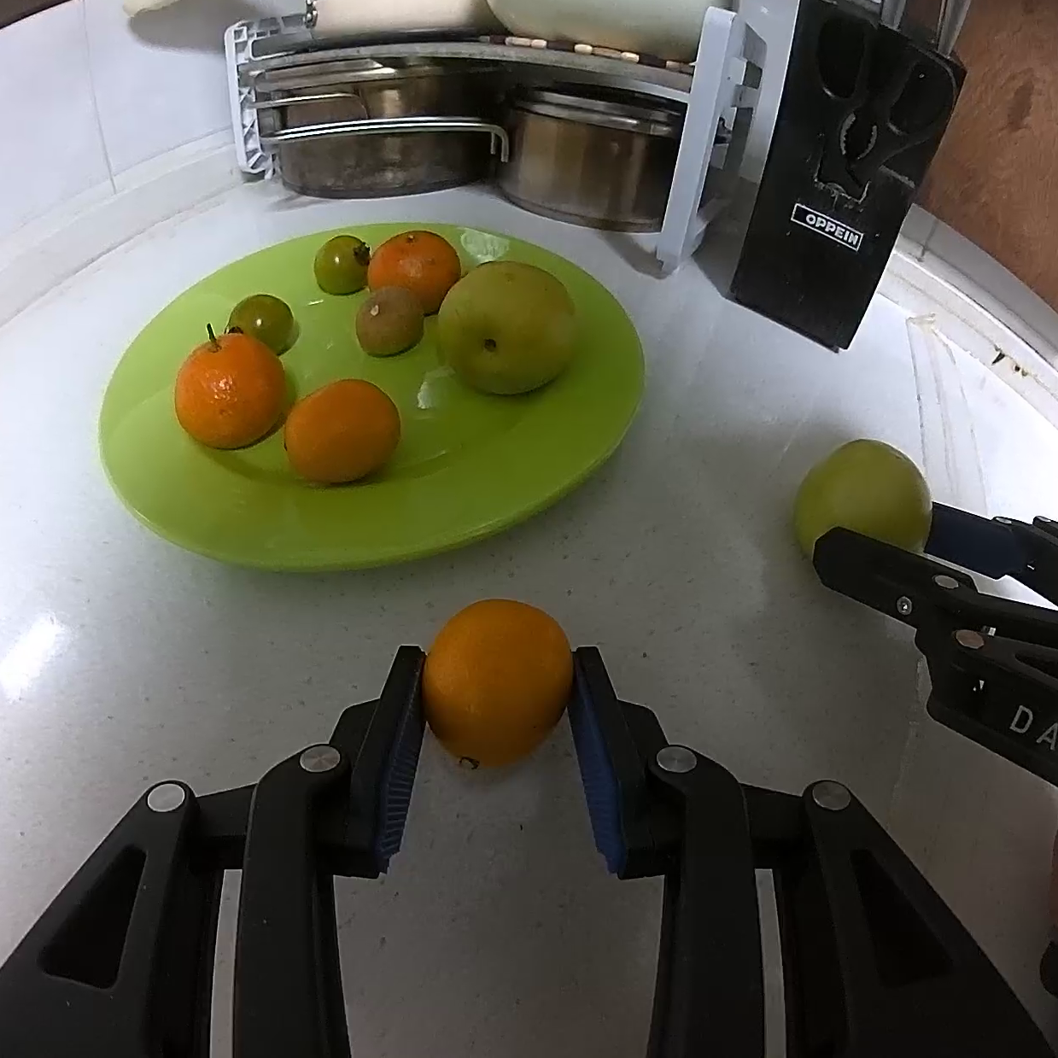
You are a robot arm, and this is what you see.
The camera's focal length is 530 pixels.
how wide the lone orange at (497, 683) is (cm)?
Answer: 3.1 centimeters
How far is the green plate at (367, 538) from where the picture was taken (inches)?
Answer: 5.4 inches
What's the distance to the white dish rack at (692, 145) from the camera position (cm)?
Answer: 19.8 centimeters
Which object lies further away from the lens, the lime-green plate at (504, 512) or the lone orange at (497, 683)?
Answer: The lime-green plate
